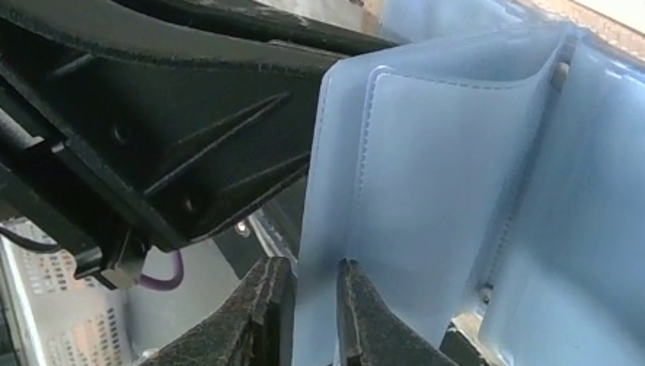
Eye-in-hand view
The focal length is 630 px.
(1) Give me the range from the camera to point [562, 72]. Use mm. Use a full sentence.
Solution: In camera coordinates, point [562, 72] has a depth of 143mm.
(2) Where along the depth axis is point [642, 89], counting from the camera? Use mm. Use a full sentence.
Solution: The distance between the camera and point [642, 89] comes out to 127mm.
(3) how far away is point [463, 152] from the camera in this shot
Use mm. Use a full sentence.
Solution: The distance between the lens and point [463, 152] is 138mm.
